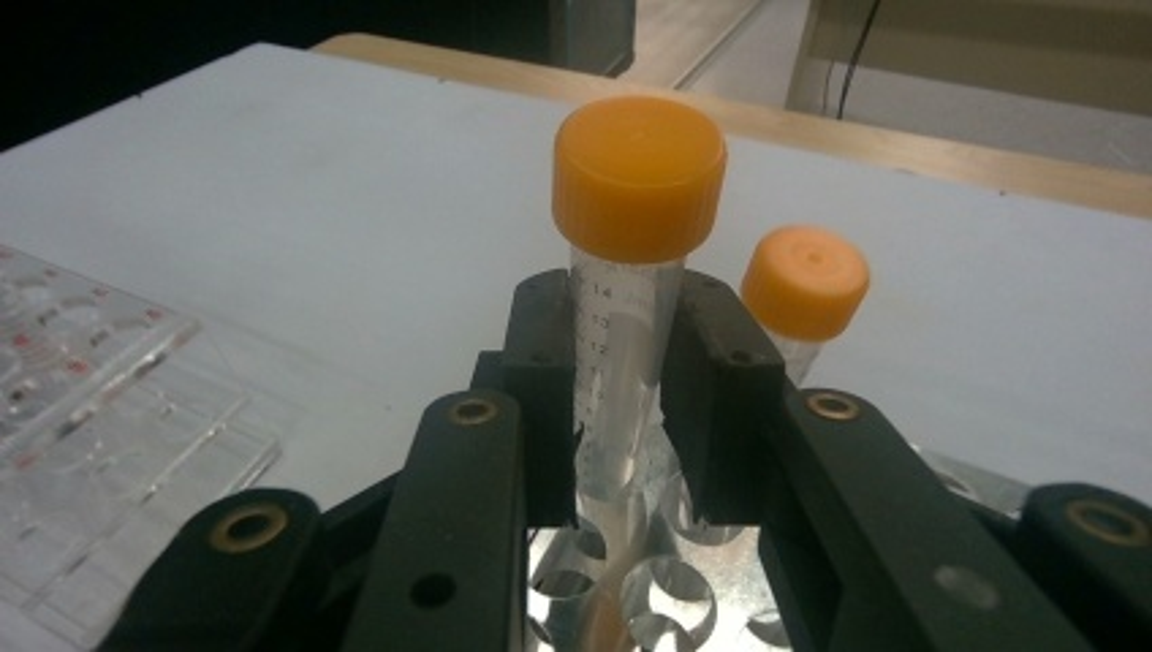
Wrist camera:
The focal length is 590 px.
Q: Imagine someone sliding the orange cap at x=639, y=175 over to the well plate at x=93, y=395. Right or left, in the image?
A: left
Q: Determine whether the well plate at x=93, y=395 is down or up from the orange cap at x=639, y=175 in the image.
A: down
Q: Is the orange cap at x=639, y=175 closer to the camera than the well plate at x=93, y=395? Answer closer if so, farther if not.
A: closer
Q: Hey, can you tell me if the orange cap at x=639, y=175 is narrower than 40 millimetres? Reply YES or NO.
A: YES
